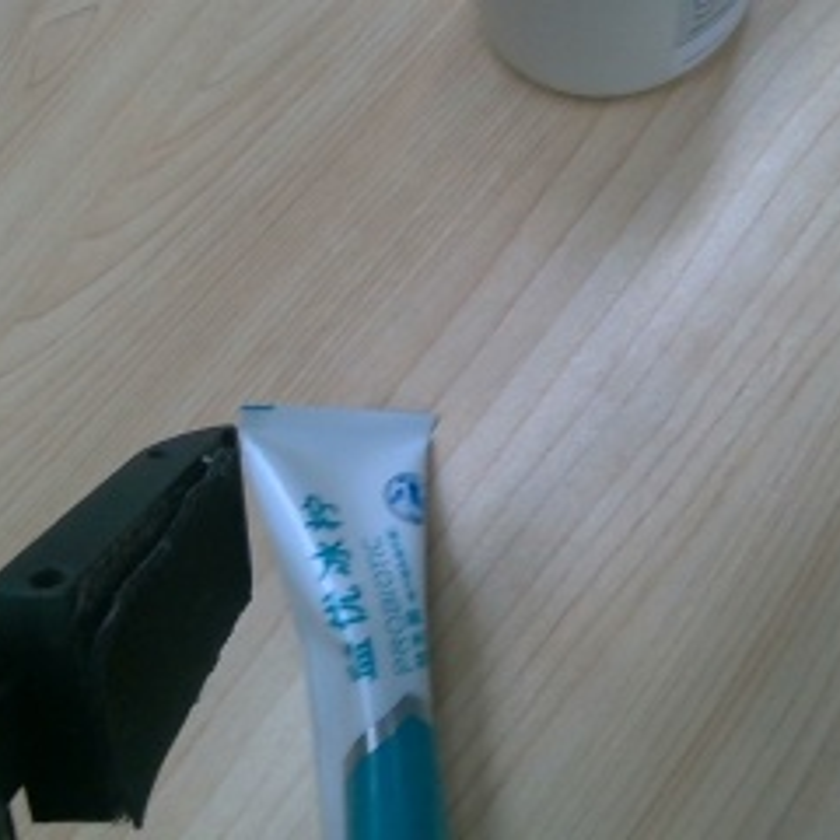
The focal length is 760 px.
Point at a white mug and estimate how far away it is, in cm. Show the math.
Pixel: (600, 47)
Edges: (495, 49), (712, 49)
Size in the image = 712 − 495 = 217 px
True size ≈ 5.1 cm
Distance from the camera = focal length × true size ÷ size in the image = 760 × 5.1 ÷ 217 = 17.9 cm
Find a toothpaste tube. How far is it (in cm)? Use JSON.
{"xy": [334, 460], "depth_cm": 16.2}
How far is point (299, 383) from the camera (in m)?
0.193
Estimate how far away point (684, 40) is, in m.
0.168
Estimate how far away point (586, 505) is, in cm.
17.3
